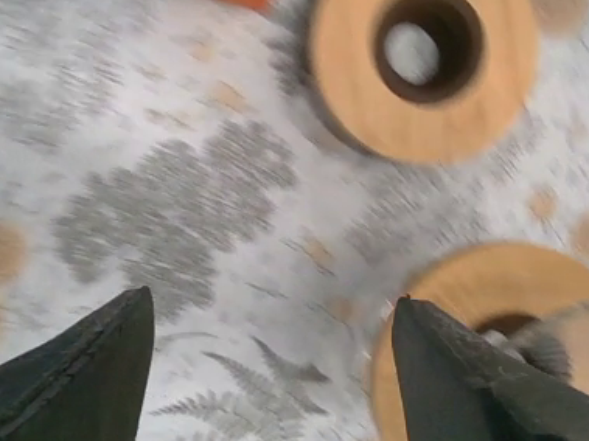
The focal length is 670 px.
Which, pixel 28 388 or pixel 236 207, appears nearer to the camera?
pixel 28 388

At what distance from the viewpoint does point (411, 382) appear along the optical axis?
0.14 meters

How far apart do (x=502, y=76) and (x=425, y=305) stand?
0.819 ft

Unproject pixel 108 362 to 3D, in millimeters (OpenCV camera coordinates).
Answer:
(-32, 24, 112)

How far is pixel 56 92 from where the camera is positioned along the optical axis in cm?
33.5

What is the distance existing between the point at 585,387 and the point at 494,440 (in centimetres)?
24.0

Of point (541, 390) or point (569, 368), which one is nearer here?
point (541, 390)

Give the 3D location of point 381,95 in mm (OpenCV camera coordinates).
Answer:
(44, -63, 340)

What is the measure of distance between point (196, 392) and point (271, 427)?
47mm

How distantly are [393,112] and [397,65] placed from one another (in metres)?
0.04

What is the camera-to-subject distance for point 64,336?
115 mm

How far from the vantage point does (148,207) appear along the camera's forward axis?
13.70 inches

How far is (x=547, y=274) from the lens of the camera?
0.945 ft

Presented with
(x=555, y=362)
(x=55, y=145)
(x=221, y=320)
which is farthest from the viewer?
(x=221, y=320)

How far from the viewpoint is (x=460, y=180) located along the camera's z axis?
37.9 cm

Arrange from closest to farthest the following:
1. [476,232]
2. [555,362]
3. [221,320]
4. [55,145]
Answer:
[555,362]
[55,145]
[221,320]
[476,232]

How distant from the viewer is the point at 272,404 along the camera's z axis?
36.9cm

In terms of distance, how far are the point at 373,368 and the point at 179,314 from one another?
0.402 feet

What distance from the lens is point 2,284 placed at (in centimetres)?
33.7

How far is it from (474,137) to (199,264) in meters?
0.16

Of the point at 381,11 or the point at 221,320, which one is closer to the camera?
the point at 381,11

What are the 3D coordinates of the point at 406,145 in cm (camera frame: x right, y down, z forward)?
(5.7, -3.8, 34.5)

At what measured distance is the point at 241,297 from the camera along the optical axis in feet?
1.18
